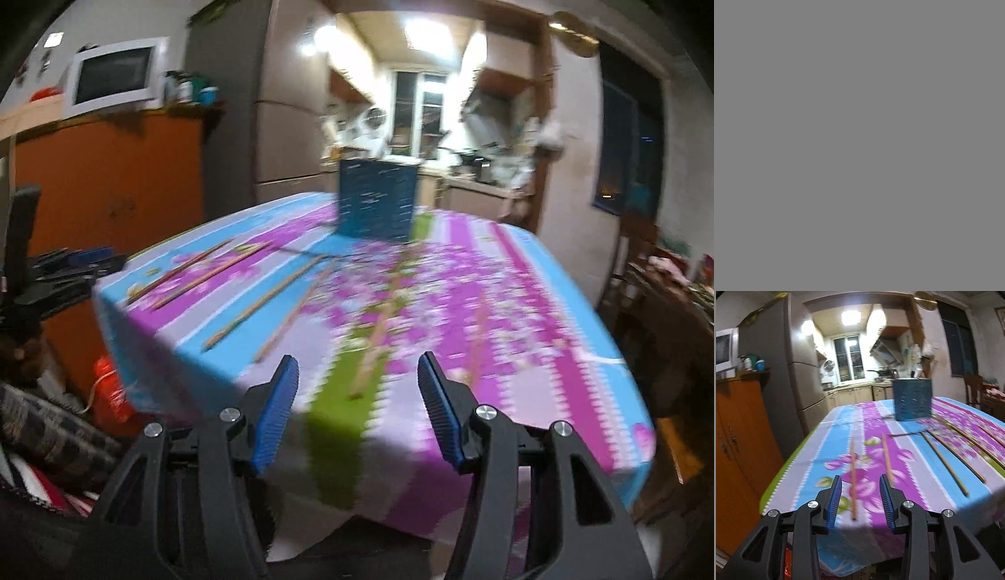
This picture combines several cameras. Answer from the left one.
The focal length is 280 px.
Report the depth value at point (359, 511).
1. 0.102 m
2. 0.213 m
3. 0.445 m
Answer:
2.
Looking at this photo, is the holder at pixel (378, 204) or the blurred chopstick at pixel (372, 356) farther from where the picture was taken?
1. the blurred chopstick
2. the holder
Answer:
2.
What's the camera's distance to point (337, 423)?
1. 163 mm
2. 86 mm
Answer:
1.
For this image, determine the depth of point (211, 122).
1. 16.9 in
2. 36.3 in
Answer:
2.
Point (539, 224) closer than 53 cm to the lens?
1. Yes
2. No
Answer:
2.
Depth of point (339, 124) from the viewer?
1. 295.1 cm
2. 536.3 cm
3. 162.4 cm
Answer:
1.
